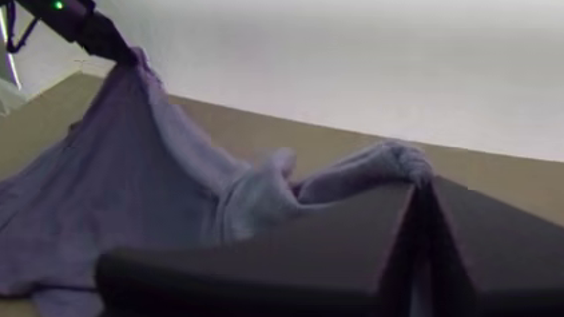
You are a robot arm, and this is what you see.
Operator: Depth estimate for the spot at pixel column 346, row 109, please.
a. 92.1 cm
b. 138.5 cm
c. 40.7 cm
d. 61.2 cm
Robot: d.
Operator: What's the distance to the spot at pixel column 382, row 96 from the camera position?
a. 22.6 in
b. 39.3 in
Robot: a.
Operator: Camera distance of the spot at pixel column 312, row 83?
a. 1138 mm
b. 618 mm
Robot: b.
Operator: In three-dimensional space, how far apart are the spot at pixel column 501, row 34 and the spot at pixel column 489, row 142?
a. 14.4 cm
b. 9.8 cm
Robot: a.
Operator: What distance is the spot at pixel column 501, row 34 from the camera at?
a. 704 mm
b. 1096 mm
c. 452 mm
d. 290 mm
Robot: c.
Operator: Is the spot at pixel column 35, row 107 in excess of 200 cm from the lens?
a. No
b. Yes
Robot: a.
